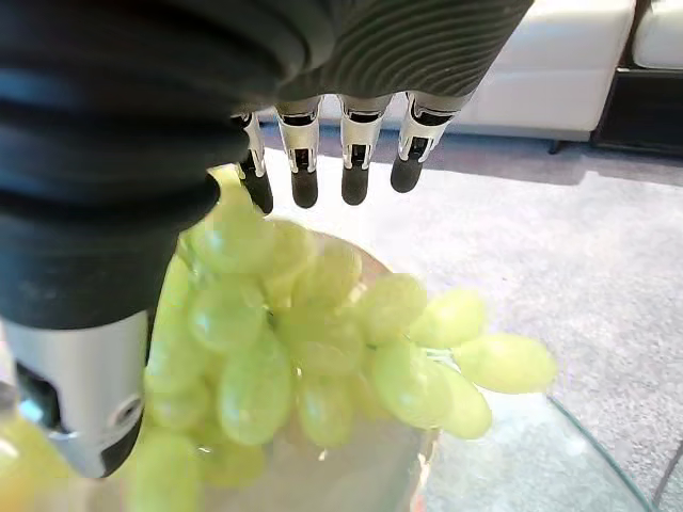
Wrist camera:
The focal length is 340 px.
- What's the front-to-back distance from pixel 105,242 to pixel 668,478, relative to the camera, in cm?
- 41.5 centimeters.
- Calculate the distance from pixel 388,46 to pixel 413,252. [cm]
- 76.2 centimeters.
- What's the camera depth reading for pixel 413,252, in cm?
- 81.6 centimeters.
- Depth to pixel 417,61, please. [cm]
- 8.6 centimeters.
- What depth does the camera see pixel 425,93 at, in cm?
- 10.5 centimeters.
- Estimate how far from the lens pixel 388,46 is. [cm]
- 8.1 centimeters.
